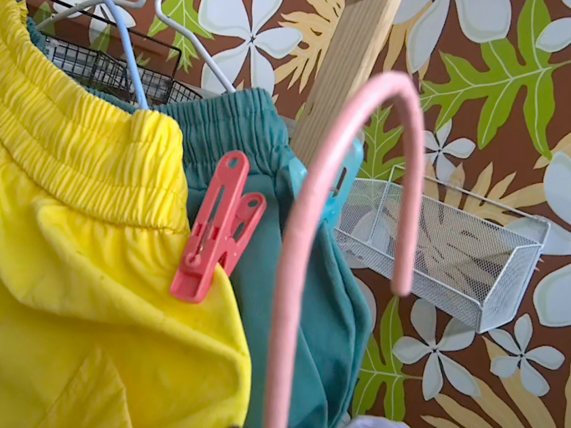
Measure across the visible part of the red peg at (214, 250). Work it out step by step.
Actual span ~ 5.2 cm
Edge pixels: (194, 302), (249, 166)
Apparent span = sqrt((249 - 194)**2 + (302 - 166)**2) = 147 px
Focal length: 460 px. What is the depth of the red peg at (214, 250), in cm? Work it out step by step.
Depth = focal length * actual span / apparent span = 460 * 5.2 / 147 = 16.3 cm
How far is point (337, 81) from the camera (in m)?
0.417
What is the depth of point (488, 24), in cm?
72.0
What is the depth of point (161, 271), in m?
0.172
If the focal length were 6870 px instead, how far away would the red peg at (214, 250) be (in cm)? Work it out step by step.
Depth = focal length * actual span / apparent span = 6870 * 5.2 / 147 = 243.0 cm
